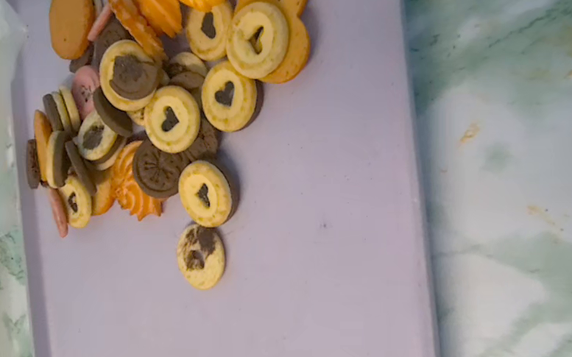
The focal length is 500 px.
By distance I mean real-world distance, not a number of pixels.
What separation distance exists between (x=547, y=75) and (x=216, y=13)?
0.428 ft

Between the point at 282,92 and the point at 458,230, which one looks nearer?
the point at 458,230

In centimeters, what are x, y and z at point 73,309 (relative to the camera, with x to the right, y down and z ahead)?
(-13.6, 7.8, 30.1)

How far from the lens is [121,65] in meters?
0.221

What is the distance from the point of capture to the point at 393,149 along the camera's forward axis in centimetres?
19.5

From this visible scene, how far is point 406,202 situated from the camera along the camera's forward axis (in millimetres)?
192

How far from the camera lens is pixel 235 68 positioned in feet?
0.696

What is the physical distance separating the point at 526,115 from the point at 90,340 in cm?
25.9

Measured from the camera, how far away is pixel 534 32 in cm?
17.3

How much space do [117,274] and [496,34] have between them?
0.220 metres

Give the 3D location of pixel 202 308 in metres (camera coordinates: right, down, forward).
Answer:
(-0.043, 0.061, 0.247)

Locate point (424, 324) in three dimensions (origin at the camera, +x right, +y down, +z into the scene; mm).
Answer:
(49, 50, 189)

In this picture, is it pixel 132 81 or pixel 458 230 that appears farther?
pixel 132 81

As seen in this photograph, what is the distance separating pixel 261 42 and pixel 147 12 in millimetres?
59

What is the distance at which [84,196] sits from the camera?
10.51 inches

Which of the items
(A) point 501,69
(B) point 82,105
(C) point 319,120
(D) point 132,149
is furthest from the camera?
(B) point 82,105

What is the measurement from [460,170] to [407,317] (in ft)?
0.181

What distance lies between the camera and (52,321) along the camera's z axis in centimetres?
31.4

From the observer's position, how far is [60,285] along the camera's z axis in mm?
307

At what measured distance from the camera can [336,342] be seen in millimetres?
211

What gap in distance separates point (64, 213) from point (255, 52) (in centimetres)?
15.3

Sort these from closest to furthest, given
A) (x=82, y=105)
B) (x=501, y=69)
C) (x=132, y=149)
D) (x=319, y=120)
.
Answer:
(x=501, y=69) → (x=319, y=120) → (x=132, y=149) → (x=82, y=105)

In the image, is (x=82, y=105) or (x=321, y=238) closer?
(x=321, y=238)
